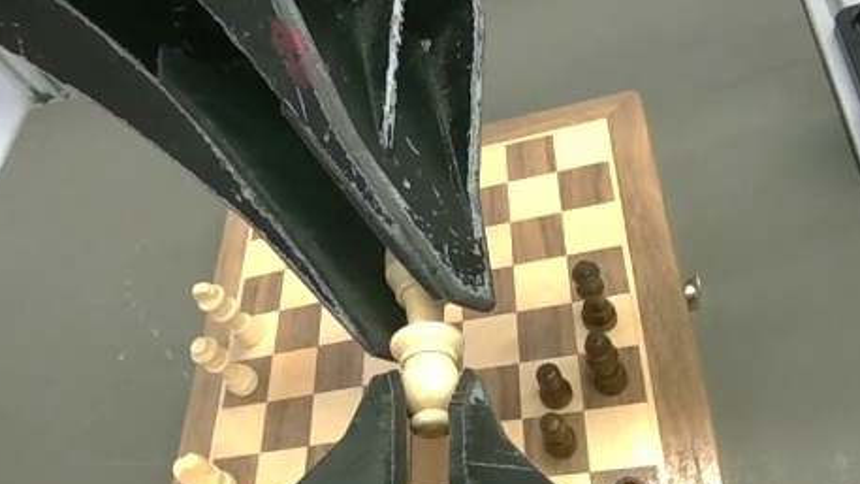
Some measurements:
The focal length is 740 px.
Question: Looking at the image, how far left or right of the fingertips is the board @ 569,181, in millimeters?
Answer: 77mm right

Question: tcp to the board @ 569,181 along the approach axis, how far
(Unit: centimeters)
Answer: About 24.8cm

